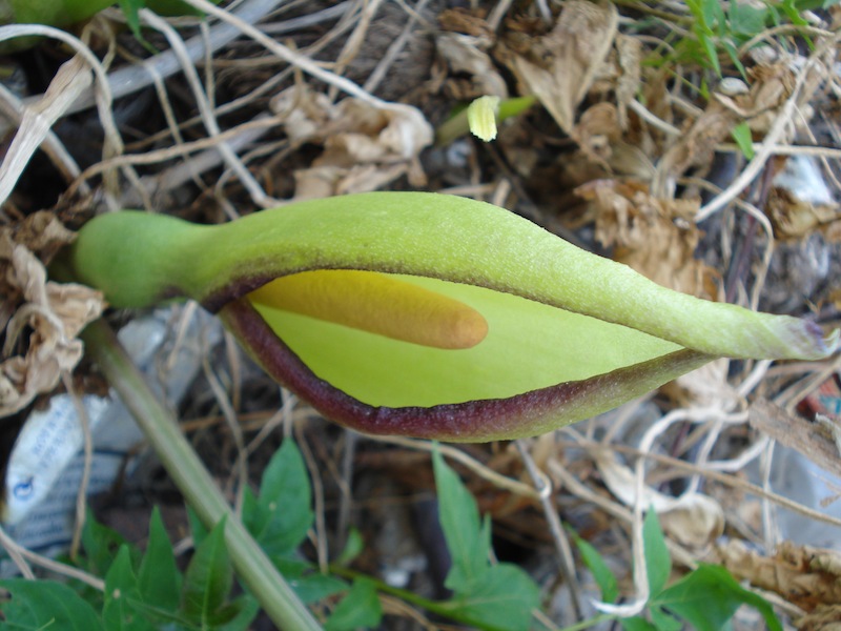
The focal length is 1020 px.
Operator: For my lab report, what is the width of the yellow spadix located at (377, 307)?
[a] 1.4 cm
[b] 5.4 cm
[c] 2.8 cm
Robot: a
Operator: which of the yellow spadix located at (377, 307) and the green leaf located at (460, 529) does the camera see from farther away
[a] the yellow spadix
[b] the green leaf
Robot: b
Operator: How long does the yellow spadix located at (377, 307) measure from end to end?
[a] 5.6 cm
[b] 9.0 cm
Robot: a
